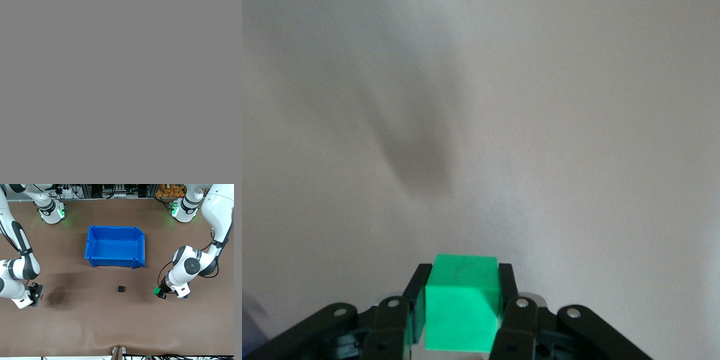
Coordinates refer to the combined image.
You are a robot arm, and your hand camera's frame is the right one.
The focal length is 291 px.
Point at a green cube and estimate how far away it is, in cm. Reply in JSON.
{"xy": [462, 302], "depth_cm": 12.6}
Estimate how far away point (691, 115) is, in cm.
23.8
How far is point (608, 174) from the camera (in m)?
0.244
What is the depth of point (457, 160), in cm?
22.6
